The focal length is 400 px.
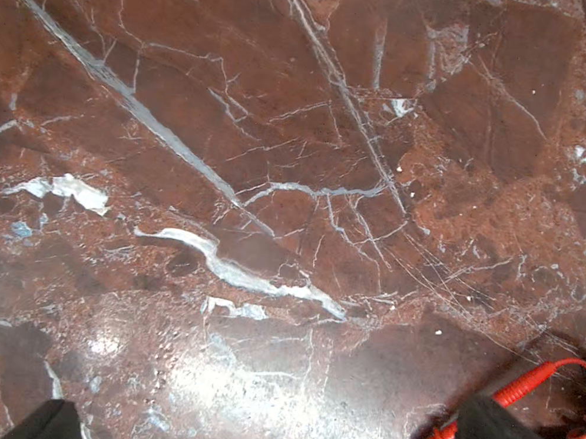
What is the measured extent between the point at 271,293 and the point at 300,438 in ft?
0.267

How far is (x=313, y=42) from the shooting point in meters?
0.215

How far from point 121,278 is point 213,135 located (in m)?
0.090

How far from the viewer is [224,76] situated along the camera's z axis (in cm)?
21.1

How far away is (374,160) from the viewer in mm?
226

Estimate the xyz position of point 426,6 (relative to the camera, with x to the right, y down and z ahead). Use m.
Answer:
(0.074, -0.112, 0.220)

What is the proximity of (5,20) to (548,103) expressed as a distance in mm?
304

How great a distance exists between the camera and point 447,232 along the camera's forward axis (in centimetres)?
23.5

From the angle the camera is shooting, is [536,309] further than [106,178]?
Yes

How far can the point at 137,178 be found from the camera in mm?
212

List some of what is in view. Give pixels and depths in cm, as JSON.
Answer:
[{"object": "marble tabletop", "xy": [254, 88], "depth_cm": 21.4}]

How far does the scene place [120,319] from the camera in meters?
0.218

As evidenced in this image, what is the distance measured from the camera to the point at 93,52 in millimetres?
202

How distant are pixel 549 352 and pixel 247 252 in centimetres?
18.8

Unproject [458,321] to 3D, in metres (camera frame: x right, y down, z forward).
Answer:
(0.095, 0.055, 0.241)

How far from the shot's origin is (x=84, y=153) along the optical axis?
8.14 inches

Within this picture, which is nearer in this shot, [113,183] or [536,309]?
[113,183]
